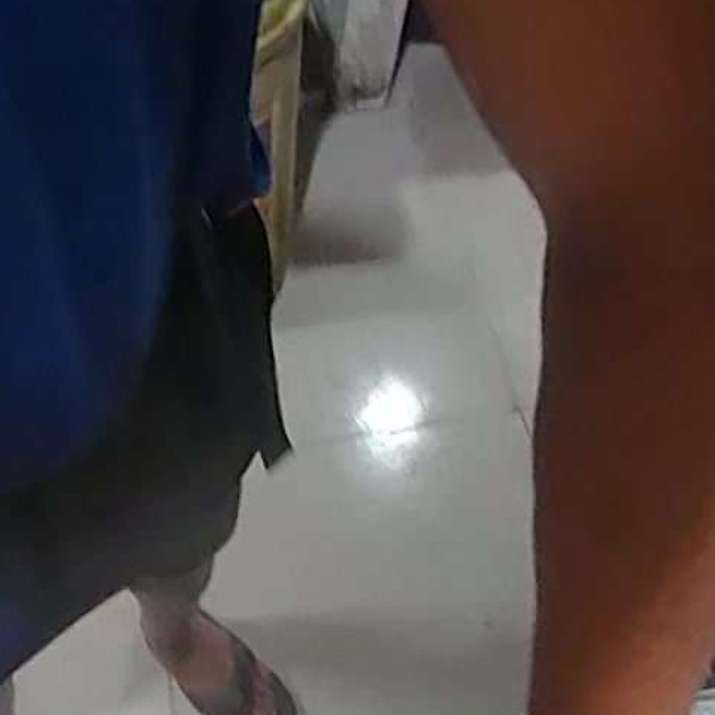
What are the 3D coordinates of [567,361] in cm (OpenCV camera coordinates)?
(6.2, 0.2, 26.3)

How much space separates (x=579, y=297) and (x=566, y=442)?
46 mm

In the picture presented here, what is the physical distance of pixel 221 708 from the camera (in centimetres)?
100.4

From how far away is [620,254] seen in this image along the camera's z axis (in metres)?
0.23

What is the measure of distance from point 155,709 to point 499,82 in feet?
3.42

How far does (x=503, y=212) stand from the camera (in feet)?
5.18

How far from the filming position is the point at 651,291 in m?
0.23

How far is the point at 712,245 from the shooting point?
217 mm

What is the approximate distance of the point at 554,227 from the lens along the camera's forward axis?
253mm

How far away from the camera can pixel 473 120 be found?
161.3cm

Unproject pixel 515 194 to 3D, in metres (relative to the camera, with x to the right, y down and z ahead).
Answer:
(0.273, -0.269, 1.564)

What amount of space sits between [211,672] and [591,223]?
912 mm

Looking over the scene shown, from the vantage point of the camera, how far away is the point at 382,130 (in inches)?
66.63

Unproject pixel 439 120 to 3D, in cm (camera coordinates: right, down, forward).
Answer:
(15.0, -41.2, 165.4)

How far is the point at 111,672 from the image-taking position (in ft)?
3.64
